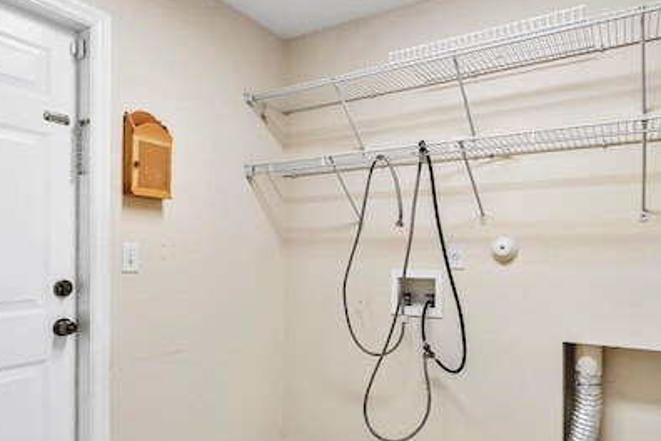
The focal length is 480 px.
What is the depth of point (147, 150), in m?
1.956
